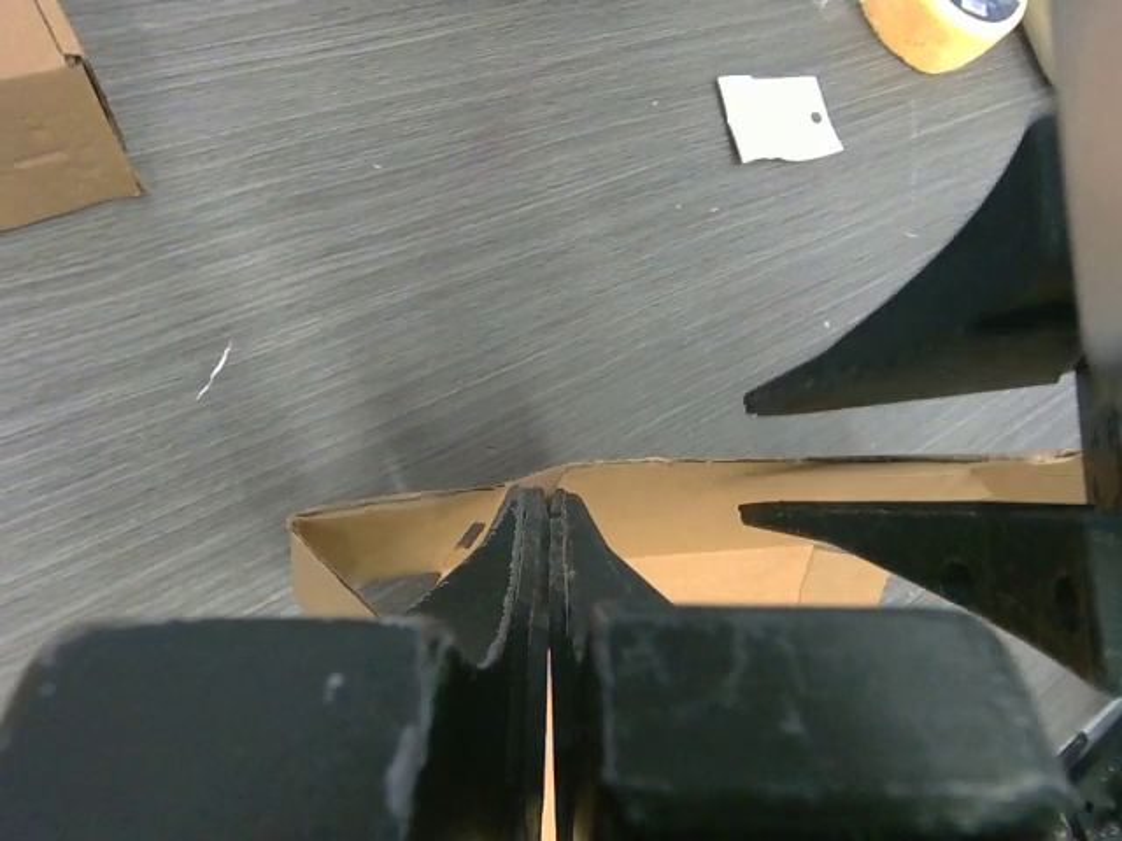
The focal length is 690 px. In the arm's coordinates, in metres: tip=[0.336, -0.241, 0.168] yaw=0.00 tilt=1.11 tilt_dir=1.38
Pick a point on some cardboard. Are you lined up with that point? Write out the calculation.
Cardboard: at (63, 162)
Spot straight below the gripper: (423, 536)
Error right in the image: about -0.133 m
Error up in the image: about 0.124 m
Image right, in the arm's axes = (cos(yaw), sin(yaw)) = (cos(0.00), sin(0.00)) = (1.000, 0.000)
Image up, in the arm's axes = (-sin(yaw), cos(yaw)) = (0.000, 1.000)
Move = error right * image right + error up * image up = -0.133 * (1.000, 0.000) + 0.124 * (0.000, 1.000) = (-0.133, 0.124) m
Target = tip + move = (0.336, -0.241) + (-0.133, 0.124) = (0.203, -0.117) m
Distance to move = sqrt((-0.133)^2 + 0.124^2) = 0.182 m
Lined up (within 0.02 m)? 0.182 >= 0.02, so no
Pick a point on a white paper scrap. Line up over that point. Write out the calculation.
White paper scrap: at (777, 118)
Spot straight below the gripper: (423, 536)
Error right in the image: about 0.187 m
Error up in the image: about 0.234 m
Image right, in the arm's axes = (cos(yaw), sin(yaw)) = (cos(0.00), sin(0.00)) = (1.000, 0.000)
Image up, in the arm's axes = (-sin(yaw), cos(yaw)) = (0.000, 1.000)
Move = error right * image right + error up * image up = 0.187 * (1.000, 0.000) + 0.234 * (0.000, 1.000) = (0.187, 0.234) m
Target = tip + move = (0.336, -0.241) + (0.187, 0.234) = (0.523, -0.007) m
Distance to move = sqrt(0.187^2 + 0.234^2) = 0.300 m
Lined up before the move (within 0.02 m)? 0.300 >= 0.02, so no
